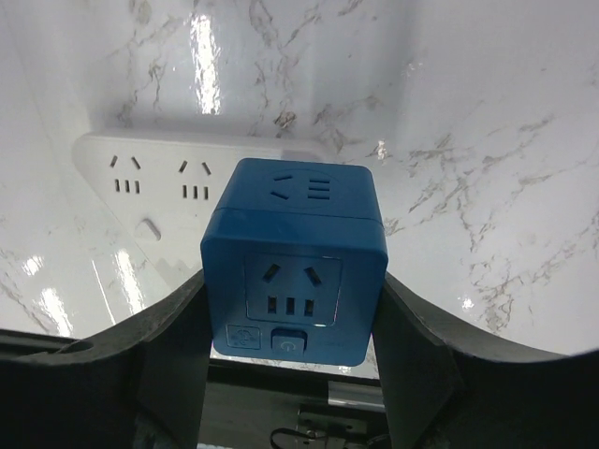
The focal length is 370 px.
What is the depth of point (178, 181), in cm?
20.7
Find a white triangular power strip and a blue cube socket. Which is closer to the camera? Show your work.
White triangular power strip: pixel (140, 178), depth ≈ 20.9 cm
Blue cube socket: pixel (295, 235), depth ≈ 11.4 cm
Depths: 11.4 < 20.9
Answer: blue cube socket
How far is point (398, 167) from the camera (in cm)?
22.3
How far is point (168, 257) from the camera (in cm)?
23.1
